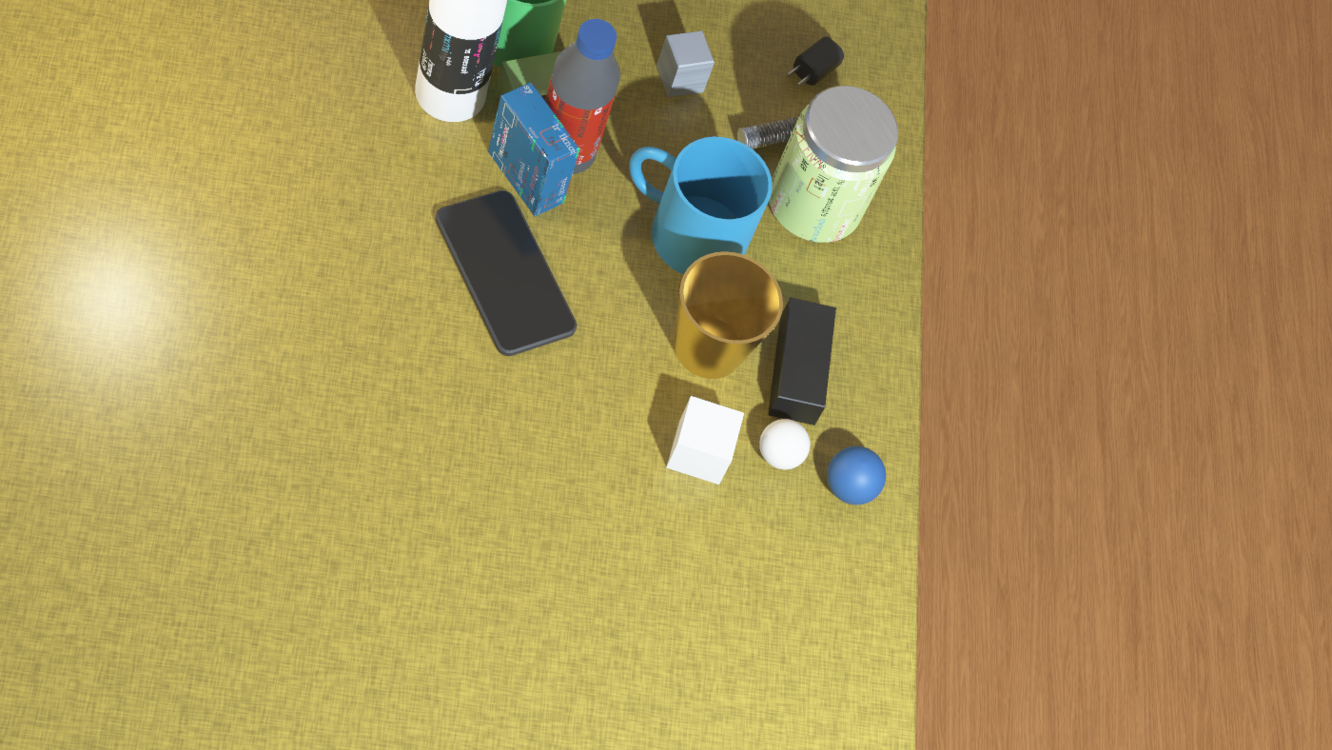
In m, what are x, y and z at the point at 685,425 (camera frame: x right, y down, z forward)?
(0.015, 0.039, 1.644)

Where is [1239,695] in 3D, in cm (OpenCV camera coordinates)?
(68.3, 38.2, 254.1)

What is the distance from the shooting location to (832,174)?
5.611 feet

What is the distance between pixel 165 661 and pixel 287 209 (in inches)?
15.41

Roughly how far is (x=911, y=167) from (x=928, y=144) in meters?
0.992

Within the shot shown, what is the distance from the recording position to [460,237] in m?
1.724

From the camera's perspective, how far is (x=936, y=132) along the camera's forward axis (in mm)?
2845

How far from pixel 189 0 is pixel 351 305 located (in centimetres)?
31.8

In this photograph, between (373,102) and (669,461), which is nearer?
(669,461)

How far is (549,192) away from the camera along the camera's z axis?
5.687 feet

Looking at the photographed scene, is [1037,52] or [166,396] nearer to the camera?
[166,396]

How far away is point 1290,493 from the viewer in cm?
269.0

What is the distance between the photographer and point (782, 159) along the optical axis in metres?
1.766

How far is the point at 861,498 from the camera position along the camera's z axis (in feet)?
5.452

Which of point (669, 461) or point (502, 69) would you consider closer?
point (669, 461)

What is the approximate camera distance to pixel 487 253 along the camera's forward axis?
5.649 feet

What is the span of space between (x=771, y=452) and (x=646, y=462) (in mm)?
98

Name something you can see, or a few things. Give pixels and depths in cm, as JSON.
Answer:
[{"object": "mug", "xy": [712, 189], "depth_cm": 178.4}, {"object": "plug", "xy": [817, 61], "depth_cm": 186.0}]
